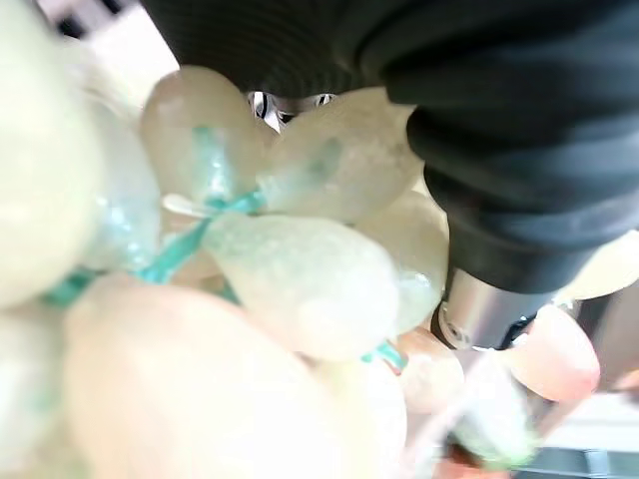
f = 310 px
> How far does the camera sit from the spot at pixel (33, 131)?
That's 61 millimetres.
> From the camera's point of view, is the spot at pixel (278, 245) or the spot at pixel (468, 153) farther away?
Farther: the spot at pixel (278, 245)
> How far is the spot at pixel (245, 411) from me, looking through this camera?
81 millimetres from the camera.
